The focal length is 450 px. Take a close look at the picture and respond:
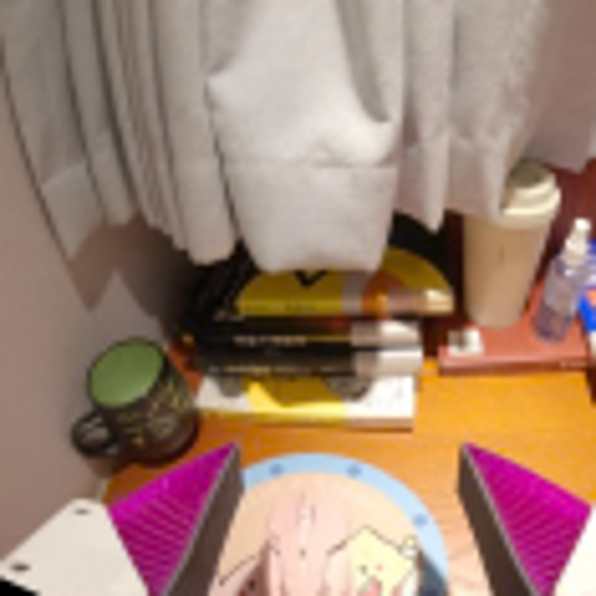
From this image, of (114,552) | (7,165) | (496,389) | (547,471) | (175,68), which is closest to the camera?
(114,552)

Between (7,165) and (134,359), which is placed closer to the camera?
(7,165)

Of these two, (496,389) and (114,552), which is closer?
(114,552)

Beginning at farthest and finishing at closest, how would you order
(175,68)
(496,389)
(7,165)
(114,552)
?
(496,389) → (7,165) → (175,68) → (114,552)

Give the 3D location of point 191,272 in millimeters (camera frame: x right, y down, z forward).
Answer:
(-141, -32, 572)

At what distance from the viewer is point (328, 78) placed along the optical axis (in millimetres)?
226

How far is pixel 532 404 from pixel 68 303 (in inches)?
17.27

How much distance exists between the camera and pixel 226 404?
426 millimetres

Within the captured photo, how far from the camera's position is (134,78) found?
259mm

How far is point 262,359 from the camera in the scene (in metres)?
0.422

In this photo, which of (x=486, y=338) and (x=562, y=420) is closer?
(x=562, y=420)

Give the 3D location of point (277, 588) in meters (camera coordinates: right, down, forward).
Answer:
(-0.021, 0.220, 0.285)

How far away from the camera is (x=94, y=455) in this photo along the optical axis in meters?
0.369

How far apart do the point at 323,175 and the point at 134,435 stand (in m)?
0.271

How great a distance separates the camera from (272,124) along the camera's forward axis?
240mm

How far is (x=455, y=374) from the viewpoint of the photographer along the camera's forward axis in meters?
0.419

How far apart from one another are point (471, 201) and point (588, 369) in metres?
0.247

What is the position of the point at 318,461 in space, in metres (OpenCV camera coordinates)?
(0.016, 0.145, 0.379)

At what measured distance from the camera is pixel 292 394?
41.6cm

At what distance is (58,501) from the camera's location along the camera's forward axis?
0.325m

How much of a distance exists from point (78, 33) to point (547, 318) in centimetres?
48.7

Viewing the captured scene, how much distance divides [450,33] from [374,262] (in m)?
0.149

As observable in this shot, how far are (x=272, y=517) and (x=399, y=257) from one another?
0.270m
